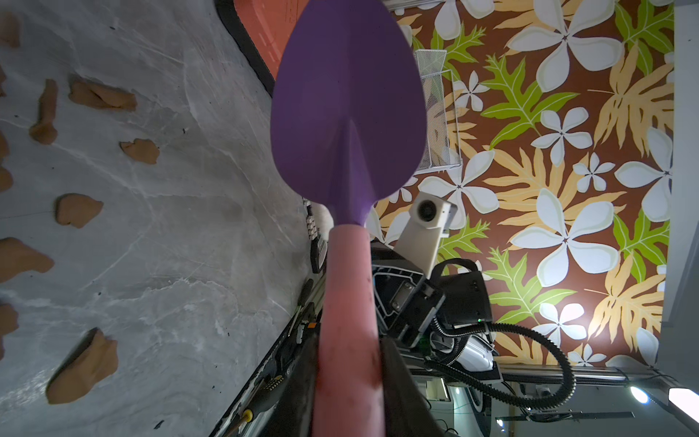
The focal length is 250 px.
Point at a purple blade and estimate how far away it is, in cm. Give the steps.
Pixel: (348, 102)
Endpoints: (271, 112), (425, 112)
Size in pixels = 425 - 271 = 154 px
Physical size ~ 7.0 cm
Distance from the camera = focal length * physical size / size in pixels = 250 * 7.0 / 154 = 11.4 cm
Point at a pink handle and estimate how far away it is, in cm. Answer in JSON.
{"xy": [348, 404], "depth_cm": 6.9}
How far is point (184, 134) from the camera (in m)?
0.249
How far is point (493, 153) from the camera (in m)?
0.698
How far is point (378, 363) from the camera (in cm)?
7.8
